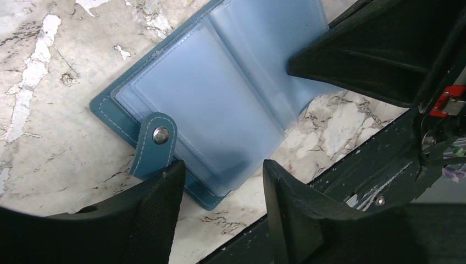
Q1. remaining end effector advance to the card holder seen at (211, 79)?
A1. Something like 36 millimetres.

